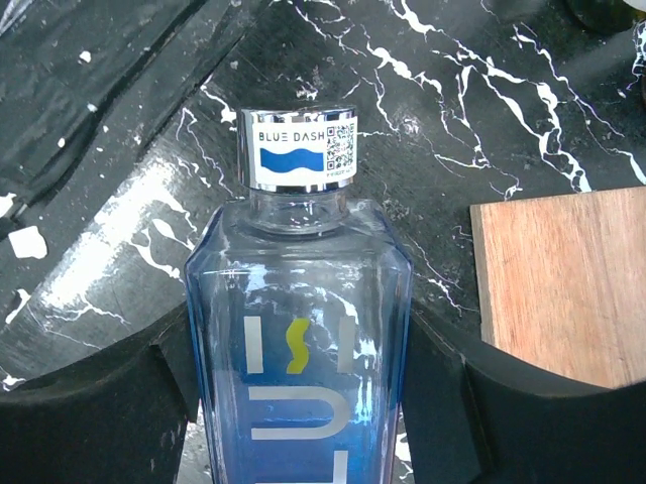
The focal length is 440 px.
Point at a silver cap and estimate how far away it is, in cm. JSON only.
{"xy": [299, 141], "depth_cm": 10.8}
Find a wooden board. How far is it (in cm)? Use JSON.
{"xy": [605, 264], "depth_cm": 30.2}
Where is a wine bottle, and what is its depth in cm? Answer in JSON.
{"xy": [614, 19], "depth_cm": 29.8}
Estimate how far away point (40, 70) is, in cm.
24.9
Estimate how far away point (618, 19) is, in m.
0.30
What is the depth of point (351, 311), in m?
0.11
